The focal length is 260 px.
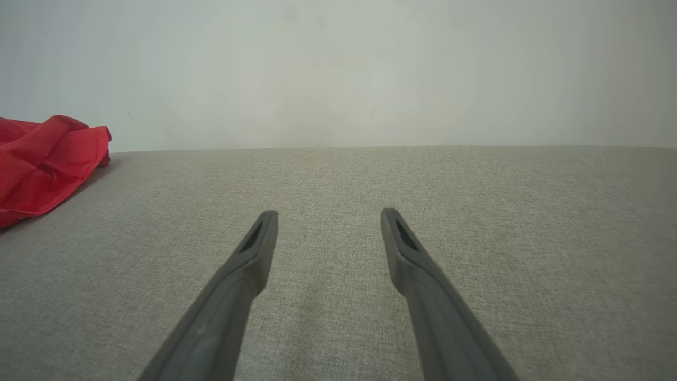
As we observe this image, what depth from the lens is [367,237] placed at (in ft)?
0.62

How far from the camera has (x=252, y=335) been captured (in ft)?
0.46

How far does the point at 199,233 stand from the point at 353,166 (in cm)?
16.3

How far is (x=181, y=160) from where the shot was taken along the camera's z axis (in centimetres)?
36.2

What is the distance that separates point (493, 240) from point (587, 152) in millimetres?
215

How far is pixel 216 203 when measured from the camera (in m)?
0.24

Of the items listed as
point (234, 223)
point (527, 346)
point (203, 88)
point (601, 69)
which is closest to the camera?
point (527, 346)

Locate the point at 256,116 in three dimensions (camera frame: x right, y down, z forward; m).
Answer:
(-0.164, -0.143, 0.517)

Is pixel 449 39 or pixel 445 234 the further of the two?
pixel 449 39

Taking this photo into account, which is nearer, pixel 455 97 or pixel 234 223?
pixel 234 223

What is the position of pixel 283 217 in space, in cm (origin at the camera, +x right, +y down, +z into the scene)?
(-4.6, 2.4, 21.7)

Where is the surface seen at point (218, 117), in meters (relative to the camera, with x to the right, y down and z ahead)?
(-0.248, -0.148, 0.534)

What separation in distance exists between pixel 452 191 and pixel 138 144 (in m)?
0.71

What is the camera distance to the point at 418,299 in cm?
7.2

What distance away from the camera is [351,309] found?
0.479 feet

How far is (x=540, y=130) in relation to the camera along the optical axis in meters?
0.42

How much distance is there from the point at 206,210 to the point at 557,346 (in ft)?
0.86

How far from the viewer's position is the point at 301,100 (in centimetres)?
48.2

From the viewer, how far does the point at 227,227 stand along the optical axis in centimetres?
21.4

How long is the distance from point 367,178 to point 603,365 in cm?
19.9

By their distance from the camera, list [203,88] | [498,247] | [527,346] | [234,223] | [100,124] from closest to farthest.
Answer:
[527,346] < [498,247] < [234,223] < [203,88] < [100,124]

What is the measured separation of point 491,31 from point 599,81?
0.18m
